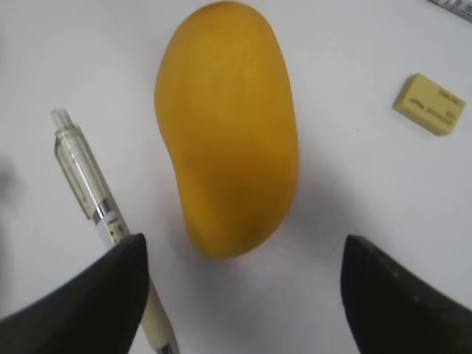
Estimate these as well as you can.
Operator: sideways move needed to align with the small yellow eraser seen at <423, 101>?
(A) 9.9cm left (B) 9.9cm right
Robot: (B)
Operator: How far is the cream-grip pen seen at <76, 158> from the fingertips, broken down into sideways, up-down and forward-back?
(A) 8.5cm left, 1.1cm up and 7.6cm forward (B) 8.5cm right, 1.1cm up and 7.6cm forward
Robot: (A)
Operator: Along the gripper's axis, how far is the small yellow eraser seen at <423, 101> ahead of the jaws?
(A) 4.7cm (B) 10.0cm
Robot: (B)
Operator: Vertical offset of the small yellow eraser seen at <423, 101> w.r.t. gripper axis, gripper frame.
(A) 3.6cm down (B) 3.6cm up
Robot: (B)
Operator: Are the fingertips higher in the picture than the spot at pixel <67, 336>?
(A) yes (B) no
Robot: (A)
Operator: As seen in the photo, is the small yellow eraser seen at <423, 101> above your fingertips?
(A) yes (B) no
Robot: (A)
